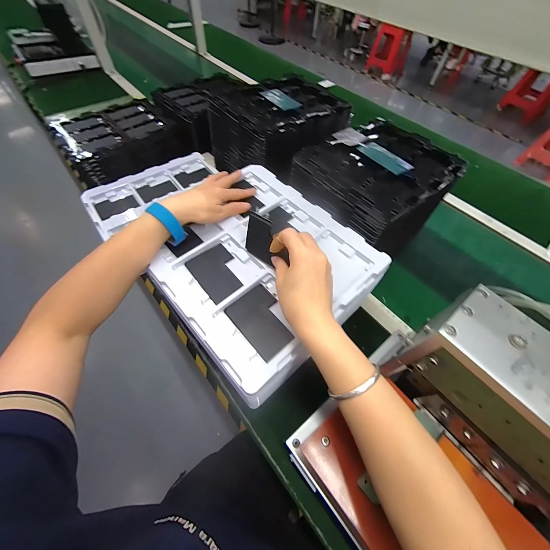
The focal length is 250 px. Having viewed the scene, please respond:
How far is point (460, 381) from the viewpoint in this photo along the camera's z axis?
23.1 centimetres

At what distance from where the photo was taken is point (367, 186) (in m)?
0.420

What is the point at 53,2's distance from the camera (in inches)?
32.65

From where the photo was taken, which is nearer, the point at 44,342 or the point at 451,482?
the point at 451,482

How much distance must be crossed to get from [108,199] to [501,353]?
75.8 centimetres

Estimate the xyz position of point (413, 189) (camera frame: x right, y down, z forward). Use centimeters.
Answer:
(23.0, -14.2, 40.8)

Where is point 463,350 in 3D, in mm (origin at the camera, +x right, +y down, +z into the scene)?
(158, 63, 206)

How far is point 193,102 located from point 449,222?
77.8 centimetres

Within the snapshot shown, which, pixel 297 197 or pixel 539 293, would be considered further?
pixel 539 293

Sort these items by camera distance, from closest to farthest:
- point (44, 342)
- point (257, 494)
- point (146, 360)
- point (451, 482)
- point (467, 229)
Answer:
point (451, 482) → point (44, 342) → point (257, 494) → point (467, 229) → point (146, 360)

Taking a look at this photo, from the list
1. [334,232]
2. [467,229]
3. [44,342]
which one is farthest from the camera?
[467,229]

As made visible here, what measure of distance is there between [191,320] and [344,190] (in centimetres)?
31.3

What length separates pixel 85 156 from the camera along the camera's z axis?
0.611 metres

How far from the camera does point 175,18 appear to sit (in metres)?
1.469

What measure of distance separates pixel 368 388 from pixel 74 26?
150.0cm

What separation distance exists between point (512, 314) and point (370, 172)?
1.014 feet

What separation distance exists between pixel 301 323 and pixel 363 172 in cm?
32.2

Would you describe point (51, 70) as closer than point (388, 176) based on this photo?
No

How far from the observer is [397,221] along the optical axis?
404mm

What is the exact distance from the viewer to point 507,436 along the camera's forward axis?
0.218 m

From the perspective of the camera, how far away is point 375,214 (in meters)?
0.382

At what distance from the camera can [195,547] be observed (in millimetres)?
207

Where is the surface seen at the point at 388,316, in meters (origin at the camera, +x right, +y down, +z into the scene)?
(0.220, 0.080, 0.476)
